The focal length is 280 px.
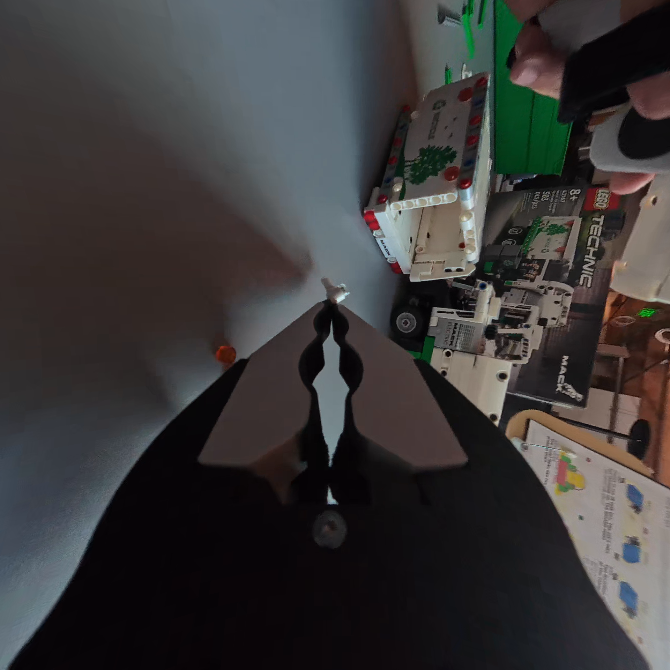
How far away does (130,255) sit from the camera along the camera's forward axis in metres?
0.086

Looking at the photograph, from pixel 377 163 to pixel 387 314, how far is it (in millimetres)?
117

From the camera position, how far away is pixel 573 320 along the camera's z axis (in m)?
0.419

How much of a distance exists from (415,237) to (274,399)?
0.197m

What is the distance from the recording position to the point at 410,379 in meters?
0.087

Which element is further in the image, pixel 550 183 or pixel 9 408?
pixel 550 183

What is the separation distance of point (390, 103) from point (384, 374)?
0.199 m

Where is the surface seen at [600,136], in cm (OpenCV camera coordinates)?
(12.7, -9.4, 13.4)

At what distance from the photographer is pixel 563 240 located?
0.452 m

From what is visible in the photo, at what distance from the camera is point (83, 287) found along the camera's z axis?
0.078m

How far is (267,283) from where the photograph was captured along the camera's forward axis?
13.2 cm

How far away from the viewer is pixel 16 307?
68mm

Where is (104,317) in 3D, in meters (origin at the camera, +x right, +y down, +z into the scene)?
(-0.068, -0.005, 0.083)

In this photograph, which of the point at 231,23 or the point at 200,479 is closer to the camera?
the point at 200,479

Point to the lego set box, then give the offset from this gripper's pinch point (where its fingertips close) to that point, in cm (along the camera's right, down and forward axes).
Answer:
(551,290), offset (34.1, -5.5, 29.0)

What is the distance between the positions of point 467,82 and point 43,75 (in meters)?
0.220

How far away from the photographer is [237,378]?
0.288ft

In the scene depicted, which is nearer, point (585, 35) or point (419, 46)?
point (585, 35)
